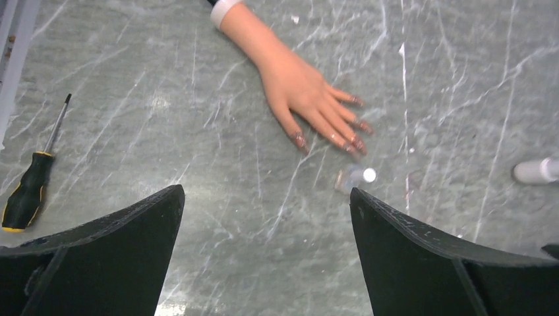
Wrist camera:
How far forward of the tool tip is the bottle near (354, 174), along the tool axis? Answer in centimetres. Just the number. 15.1
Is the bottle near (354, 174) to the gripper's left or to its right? right
